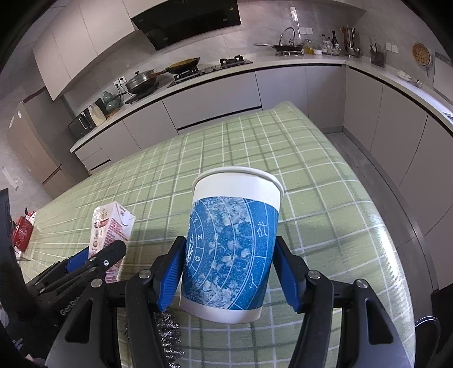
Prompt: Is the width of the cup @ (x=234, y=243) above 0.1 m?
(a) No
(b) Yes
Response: (a)

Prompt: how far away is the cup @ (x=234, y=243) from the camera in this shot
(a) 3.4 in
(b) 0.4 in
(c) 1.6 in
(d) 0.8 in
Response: (a)

